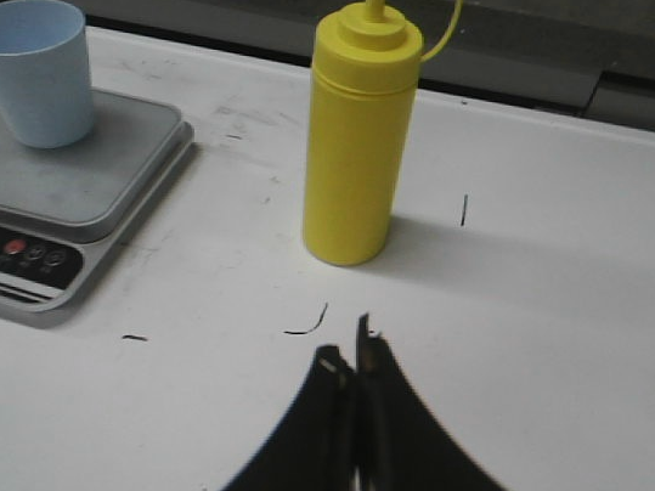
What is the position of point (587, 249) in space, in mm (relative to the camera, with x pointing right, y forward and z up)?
(200, 458, -3)

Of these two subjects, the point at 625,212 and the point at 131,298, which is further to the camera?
the point at 625,212

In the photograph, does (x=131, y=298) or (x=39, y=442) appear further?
(x=131, y=298)

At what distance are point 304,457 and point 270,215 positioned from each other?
390 millimetres

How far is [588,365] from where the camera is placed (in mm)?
385

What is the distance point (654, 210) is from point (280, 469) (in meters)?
0.506

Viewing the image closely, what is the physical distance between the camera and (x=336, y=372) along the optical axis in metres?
0.099

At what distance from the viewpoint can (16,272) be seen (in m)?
0.384

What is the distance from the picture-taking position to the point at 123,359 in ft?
1.213

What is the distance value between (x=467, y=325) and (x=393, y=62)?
185 mm

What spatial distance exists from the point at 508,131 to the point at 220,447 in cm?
38.6

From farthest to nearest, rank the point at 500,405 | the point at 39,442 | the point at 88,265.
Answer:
1. the point at 88,265
2. the point at 500,405
3. the point at 39,442

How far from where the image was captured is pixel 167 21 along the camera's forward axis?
61.6cm

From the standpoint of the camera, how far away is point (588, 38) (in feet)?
1.697

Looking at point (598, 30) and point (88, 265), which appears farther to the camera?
point (598, 30)

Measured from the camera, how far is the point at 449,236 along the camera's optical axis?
0.460 metres

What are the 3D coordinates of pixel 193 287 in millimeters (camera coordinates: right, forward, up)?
(-91, 410, -28)

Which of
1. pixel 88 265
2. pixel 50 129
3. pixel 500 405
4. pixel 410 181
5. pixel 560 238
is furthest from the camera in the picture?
pixel 410 181

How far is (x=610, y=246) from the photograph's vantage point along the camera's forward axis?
1.517 ft

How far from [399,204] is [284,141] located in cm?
12.1

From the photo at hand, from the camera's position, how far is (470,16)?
53.0cm

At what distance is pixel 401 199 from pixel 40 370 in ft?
0.925

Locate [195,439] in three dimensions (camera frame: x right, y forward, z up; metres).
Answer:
(-0.073, 0.338, -0.107)
